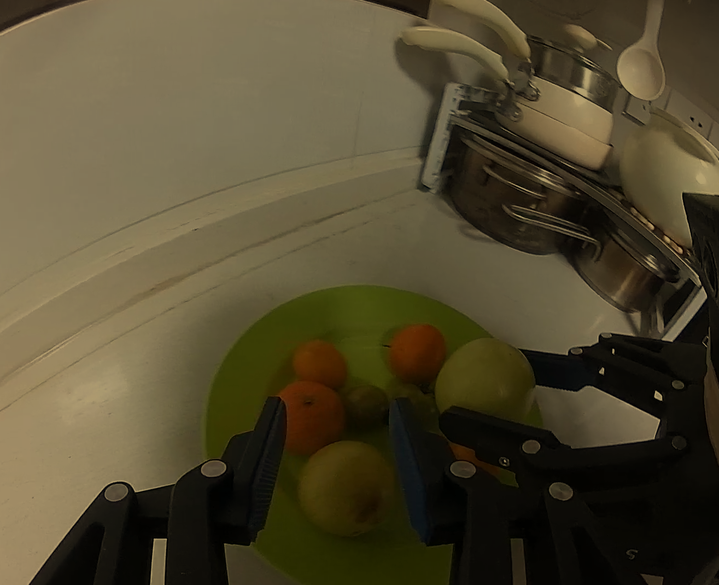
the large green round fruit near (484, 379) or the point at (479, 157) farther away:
point at (479, 157)
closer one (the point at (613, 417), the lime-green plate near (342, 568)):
lime-green plate near (342, 568)
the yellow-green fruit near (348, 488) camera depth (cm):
12.6
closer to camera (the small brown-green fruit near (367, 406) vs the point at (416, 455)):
point at (416, 455)
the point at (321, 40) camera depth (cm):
24.0
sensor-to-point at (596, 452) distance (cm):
8.3
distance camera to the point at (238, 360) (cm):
19.8
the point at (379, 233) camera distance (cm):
36.6
